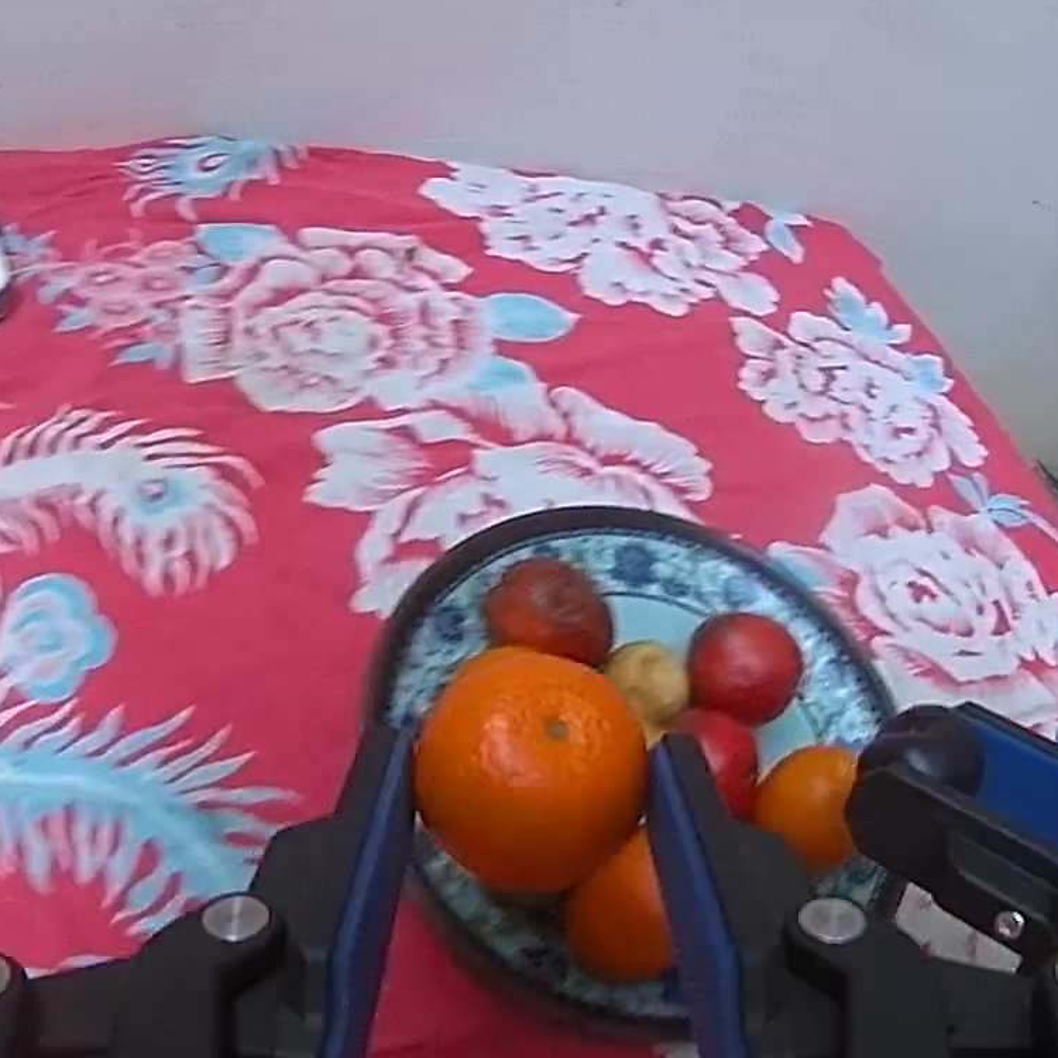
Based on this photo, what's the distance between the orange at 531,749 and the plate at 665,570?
0.150 m.

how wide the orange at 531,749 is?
0.033 m.

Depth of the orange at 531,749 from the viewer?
0.111 m.

